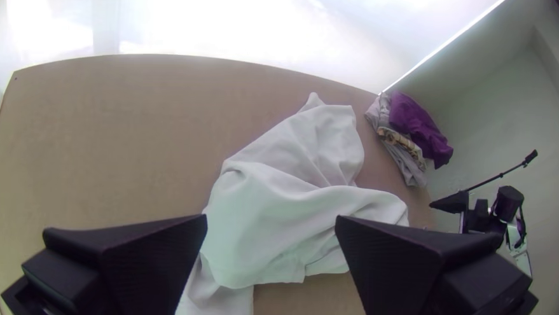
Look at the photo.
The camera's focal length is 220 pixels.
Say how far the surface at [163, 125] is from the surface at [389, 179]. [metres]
0.566 m
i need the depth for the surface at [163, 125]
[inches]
The surface at [163, 125] sits about 12.1 in away.
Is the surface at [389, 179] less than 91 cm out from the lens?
yep
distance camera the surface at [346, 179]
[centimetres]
Estimated at 42.3 cm.
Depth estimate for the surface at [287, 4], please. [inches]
It's about 21.1 in away.
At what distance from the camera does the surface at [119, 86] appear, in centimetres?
It's 28.9 cm away.
